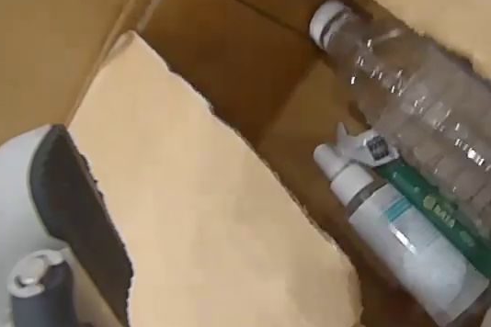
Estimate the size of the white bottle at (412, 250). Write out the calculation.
Actual size ≈ 12.6 cm
Opposite edges: (315, 150), (468, 308)
Size in the image = √((468 - 315)² + (308 - 150)²) = 220 px
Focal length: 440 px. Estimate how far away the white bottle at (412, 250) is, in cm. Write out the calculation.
Depth = focal length · actual size / size in the image = 440 · 12.6 / 220 = 25.2 cm
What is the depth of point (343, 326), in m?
0.14
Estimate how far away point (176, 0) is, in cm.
20.8
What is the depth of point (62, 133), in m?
0.10
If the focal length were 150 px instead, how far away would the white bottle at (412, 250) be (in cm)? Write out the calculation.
Depth = focal length · actual size / size in the image = 150 · 12.6 / 220 = 8.6 cm
